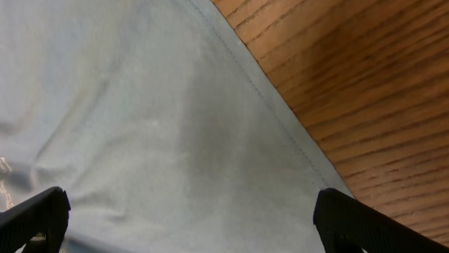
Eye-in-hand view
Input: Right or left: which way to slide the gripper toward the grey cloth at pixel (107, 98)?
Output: The grey cloth at pixel (107, 98) is positioned to the gripper's left.
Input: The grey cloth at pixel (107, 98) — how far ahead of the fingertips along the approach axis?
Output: The gripper's remaining advance to be level with the grey cloth at pixel (107, 98) is 11 centimetres.
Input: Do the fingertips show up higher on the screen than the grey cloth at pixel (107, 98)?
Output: No.
